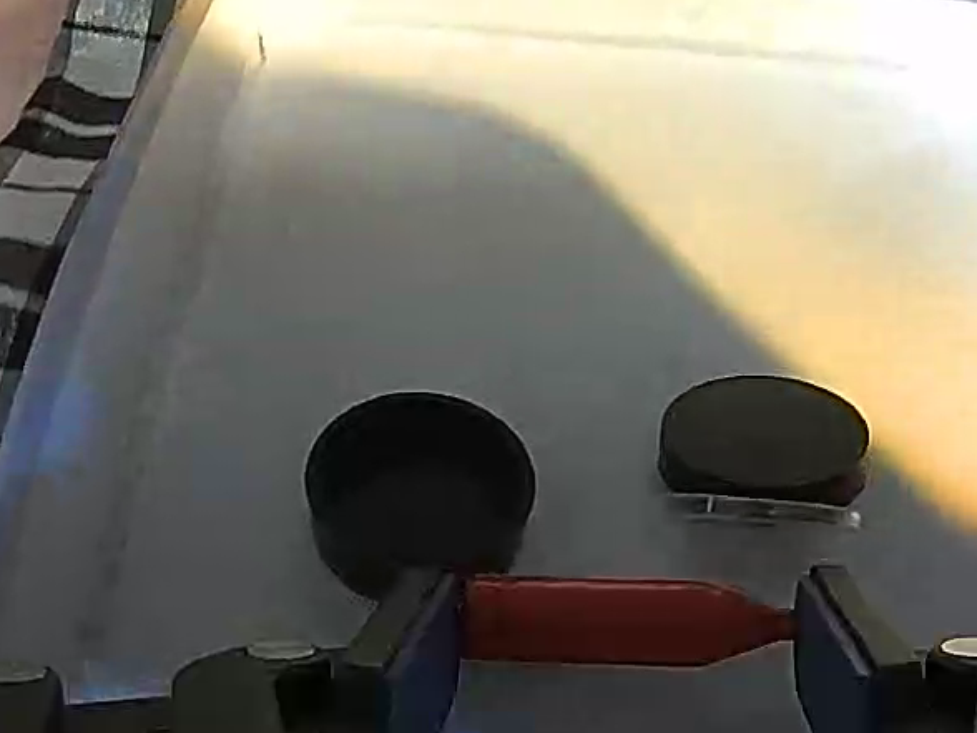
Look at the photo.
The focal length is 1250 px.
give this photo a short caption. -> gripper holding a red object near two black round items
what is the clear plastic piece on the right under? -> a black round object
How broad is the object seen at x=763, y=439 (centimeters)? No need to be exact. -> 3
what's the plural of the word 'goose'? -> geese
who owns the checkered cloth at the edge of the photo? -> there's no way to tell from the photo who owns it.
